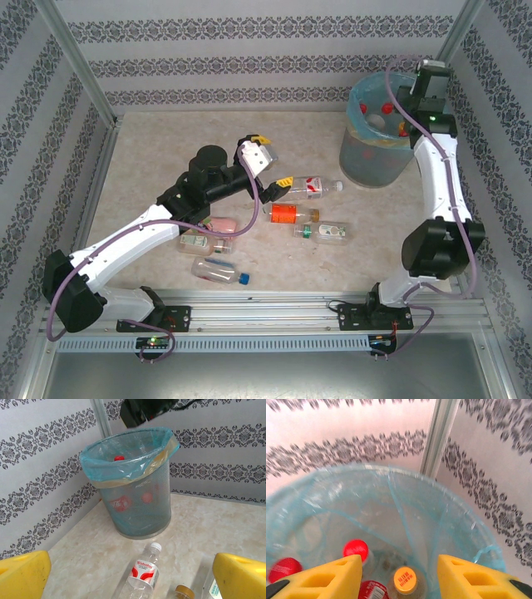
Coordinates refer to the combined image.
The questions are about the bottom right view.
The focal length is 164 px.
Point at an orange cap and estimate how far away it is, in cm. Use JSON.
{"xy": [404, 579], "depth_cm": 20.7}
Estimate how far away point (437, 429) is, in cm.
37.4
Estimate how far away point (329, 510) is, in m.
0.237
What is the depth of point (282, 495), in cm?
18.6
